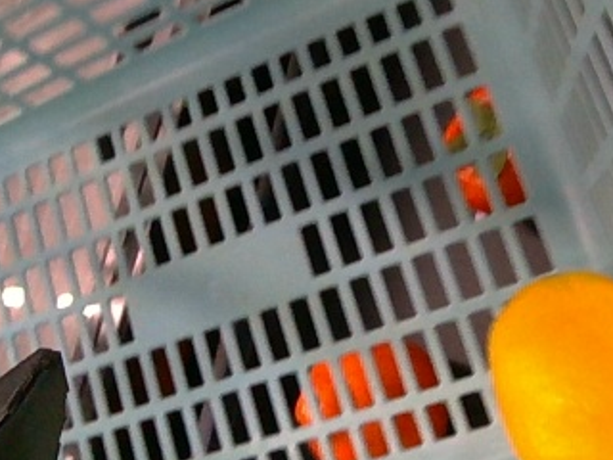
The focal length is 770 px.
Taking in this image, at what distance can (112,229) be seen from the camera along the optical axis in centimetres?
35.1

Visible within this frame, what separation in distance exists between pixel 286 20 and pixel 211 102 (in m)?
0.051

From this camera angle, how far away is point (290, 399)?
0.332 meters

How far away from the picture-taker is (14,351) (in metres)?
0.366

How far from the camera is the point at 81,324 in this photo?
354mm

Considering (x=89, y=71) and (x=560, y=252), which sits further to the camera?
(x=89, y=71)

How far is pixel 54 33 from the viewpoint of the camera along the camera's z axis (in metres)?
0.315

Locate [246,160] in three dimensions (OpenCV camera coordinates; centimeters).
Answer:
(-2.6, -3.1, 33.8)

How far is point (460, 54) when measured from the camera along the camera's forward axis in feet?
1.056

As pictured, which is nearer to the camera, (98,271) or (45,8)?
(45,8)

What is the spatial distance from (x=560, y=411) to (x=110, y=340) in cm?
20.7

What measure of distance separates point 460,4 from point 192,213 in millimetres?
146

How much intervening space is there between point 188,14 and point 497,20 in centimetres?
12.8

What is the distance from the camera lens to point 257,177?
337 millimetres

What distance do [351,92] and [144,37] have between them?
9.3cm

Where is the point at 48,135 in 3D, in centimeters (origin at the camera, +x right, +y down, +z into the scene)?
(-12.3, -4.5, 36.5)

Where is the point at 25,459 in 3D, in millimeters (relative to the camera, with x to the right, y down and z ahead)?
(-32, 26, 89)

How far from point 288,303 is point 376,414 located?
59 millimetres

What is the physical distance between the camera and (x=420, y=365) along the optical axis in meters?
0.317

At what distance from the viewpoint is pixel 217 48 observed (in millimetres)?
341
